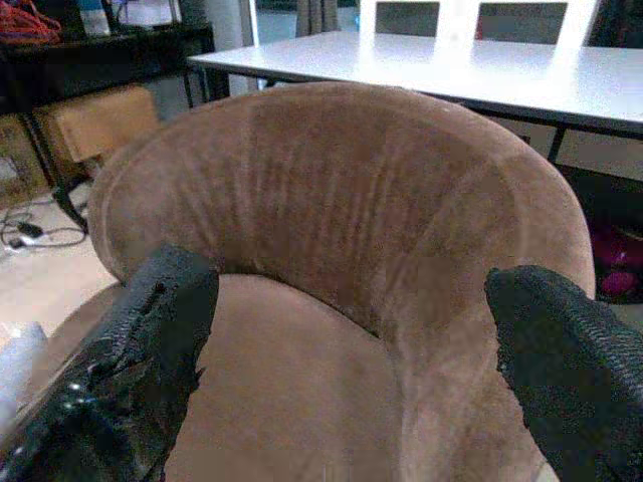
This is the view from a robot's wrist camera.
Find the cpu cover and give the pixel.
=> Cpu cover not found
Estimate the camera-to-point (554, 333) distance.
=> About 7.7cm
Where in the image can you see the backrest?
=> (332, 192)
